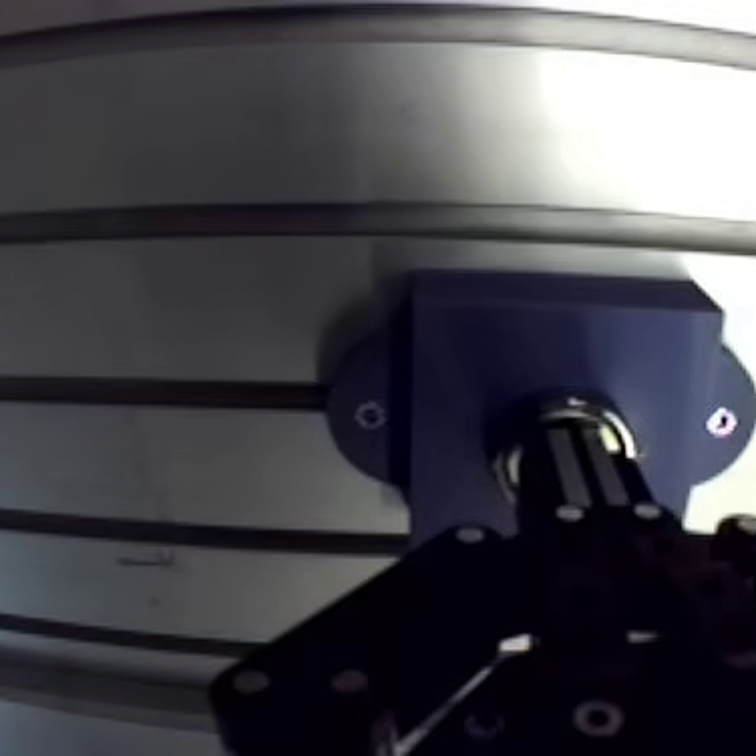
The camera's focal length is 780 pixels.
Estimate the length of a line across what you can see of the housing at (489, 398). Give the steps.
Actual span ≈ 11.5 cm
Edge pixels: (328, 416), (746, 371)
Span in pixels = √((746 - 328)² + (416 - 371)²) = 420 px
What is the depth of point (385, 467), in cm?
20.9
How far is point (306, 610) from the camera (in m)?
0.245
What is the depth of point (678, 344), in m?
0.179
